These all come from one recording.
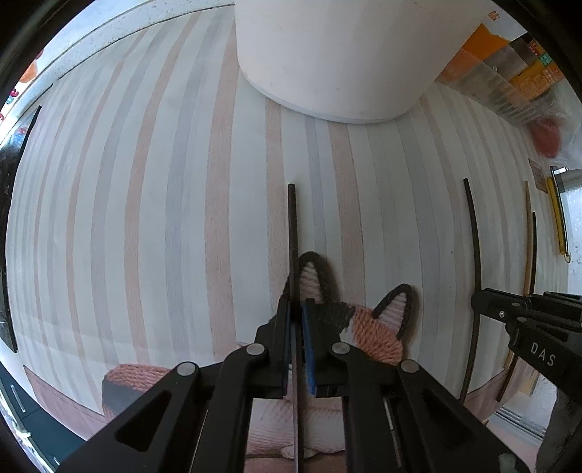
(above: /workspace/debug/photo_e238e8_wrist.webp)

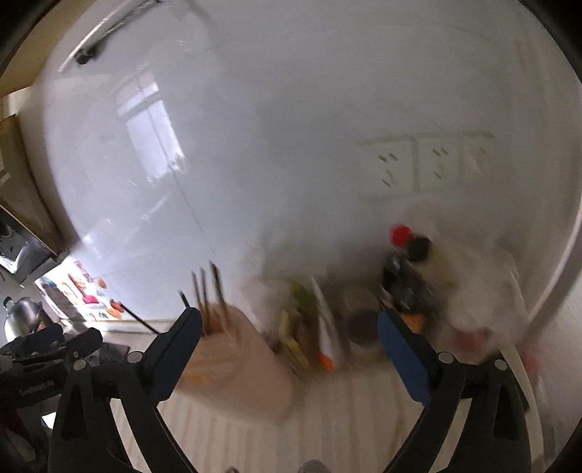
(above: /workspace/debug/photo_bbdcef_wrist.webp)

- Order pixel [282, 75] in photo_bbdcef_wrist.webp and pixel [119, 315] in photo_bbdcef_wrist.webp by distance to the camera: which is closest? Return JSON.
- {"estimate": "pixel [282, 75] in photo_bbdcef_wrist.webp"}
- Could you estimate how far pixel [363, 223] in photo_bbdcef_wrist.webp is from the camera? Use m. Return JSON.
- {"estimate_m": 0.365}
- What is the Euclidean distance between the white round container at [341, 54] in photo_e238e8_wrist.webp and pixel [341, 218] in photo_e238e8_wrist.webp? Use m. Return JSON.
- {"estimate_m": 0.100}
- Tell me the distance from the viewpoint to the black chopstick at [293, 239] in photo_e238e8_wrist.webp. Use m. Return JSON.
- {"estimate_m": 0.135}
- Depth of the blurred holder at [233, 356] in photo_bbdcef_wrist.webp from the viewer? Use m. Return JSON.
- {"estimate_m": 0.240}
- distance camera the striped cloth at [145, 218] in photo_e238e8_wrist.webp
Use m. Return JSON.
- {"estimate_m": 0.132}
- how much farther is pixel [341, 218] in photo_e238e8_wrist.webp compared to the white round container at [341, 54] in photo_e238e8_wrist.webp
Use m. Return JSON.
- {"estimate_m": 0.062}
